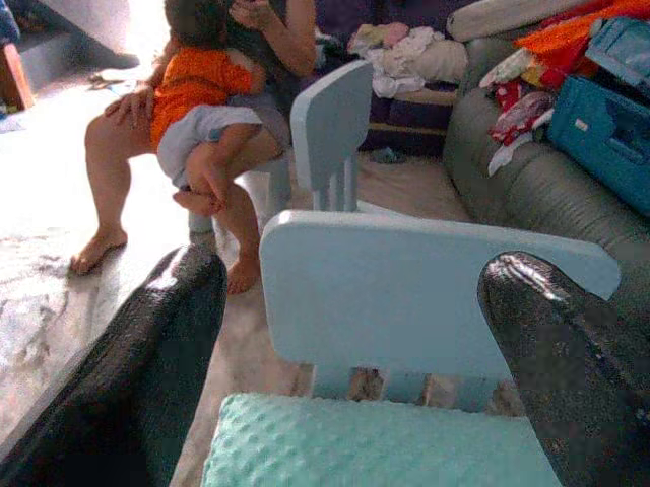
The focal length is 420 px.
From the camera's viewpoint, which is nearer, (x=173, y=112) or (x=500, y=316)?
(x=500, y=316)

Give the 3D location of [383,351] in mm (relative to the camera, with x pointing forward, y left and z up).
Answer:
(480, -62, -127)

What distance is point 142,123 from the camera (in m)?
1.06

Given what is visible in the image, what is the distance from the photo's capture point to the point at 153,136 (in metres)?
1.05

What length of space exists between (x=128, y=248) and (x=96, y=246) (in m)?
0.10

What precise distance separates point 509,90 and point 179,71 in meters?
0.99

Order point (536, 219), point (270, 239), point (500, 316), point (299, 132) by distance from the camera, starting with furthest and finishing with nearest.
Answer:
point (536, 219) → point (299, 132) → point (270, 239) → point (500, 316)

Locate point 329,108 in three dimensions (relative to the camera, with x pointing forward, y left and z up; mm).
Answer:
(782, 0, 251)

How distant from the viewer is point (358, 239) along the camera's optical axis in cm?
40.8

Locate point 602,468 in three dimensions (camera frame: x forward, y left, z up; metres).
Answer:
(0.065, -0.043, -0.036)

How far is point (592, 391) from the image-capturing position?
0.215 feet

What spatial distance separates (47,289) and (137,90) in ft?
1.97

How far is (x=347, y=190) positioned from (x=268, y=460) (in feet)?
2.35

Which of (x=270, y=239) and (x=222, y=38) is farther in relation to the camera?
(x=222, y=38)

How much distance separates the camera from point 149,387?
6.3 centimetres

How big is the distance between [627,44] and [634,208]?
39.1cm

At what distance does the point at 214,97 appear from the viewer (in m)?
1.08

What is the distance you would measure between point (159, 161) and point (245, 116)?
25.6 centimetres

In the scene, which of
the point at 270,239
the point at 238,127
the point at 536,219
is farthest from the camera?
the point at 536,219

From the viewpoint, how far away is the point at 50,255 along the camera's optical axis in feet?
4.13

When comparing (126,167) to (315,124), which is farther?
(126,167)

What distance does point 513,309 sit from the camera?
90 millimetres

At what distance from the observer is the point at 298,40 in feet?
3.88
